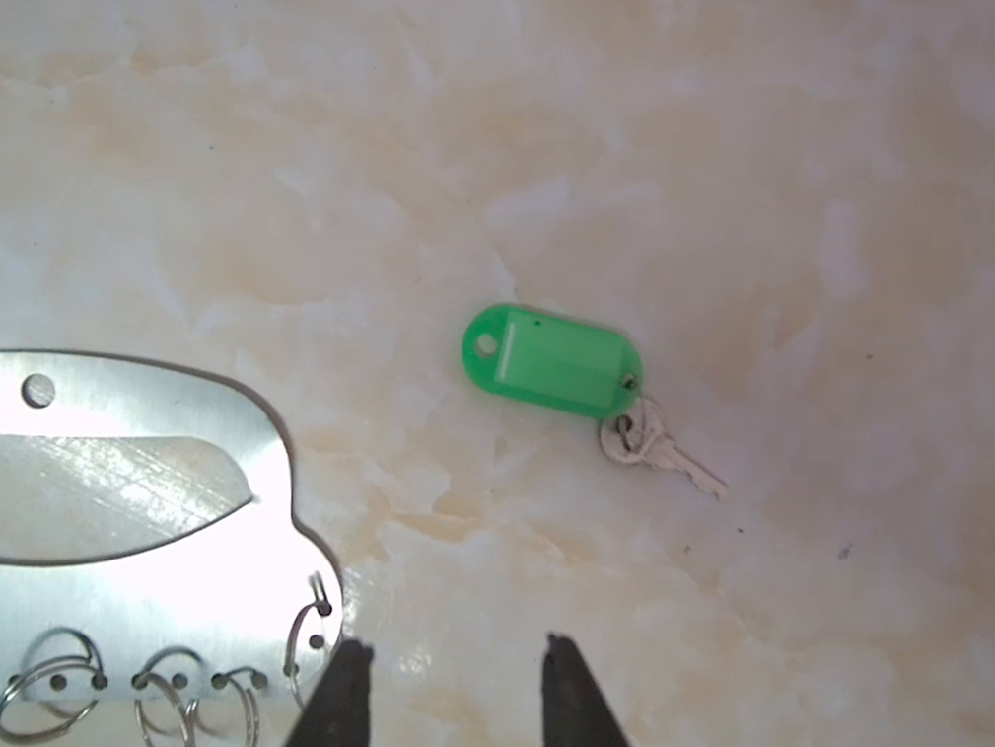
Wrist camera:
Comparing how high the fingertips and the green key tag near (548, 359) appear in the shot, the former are lower.
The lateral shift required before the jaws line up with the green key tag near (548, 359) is 2.7cm right.
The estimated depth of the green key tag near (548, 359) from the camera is 17.2cm.
